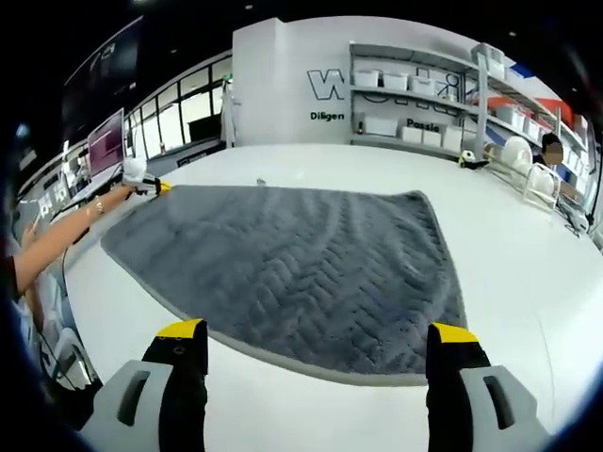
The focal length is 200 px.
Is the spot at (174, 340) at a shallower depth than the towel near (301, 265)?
yes

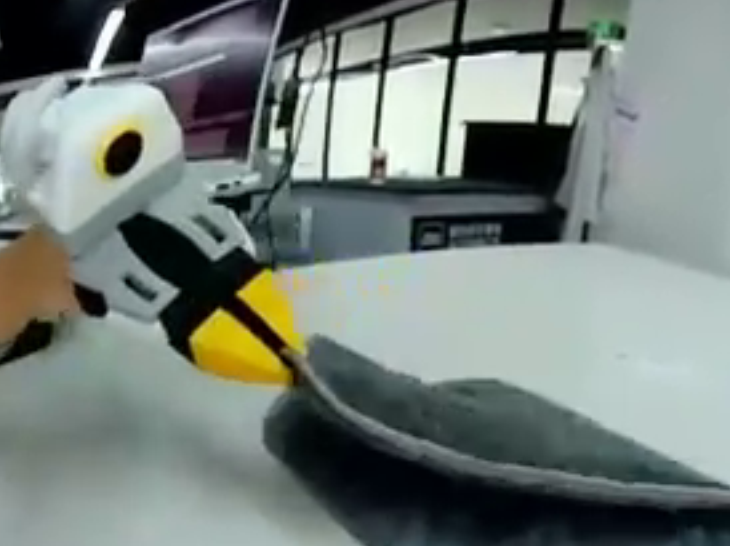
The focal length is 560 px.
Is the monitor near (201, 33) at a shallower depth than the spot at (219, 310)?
no

